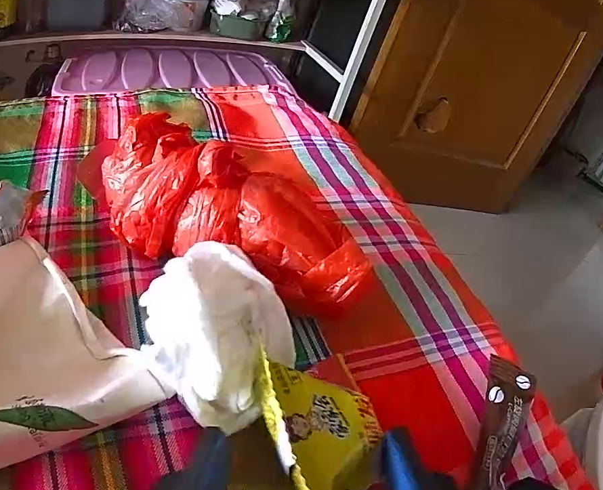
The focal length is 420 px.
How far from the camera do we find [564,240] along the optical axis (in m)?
1.68

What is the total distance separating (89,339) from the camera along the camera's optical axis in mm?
122

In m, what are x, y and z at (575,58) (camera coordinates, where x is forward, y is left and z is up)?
(1.085, -0.896, 0.685)

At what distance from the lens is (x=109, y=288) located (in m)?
0.15

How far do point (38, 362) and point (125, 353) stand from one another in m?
0.03

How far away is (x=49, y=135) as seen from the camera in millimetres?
217

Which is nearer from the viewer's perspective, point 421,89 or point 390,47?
point 390,47

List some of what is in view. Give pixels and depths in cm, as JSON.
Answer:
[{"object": "bunched red plastic bag", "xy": [232, 207], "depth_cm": 14.5}, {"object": "crumpled white tissue", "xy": [221, 322], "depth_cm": 11.0}, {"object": "yellow snack wrapper", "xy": [323, 431], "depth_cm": 10.4}]

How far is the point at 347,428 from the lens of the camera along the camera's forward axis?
0.348 feet

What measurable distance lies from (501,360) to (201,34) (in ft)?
3.42

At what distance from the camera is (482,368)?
0.17 metres

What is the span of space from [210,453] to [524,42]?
133.6cm

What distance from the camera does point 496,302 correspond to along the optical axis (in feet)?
3.71

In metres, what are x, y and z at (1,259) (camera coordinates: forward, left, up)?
(0.121, 0.107, 0.000)

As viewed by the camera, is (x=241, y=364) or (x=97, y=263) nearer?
(x=241, y=364)

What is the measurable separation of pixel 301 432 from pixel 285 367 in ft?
0.07

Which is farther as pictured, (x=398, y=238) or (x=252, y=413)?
(x=398, y=238)

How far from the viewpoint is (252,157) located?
24.6cm
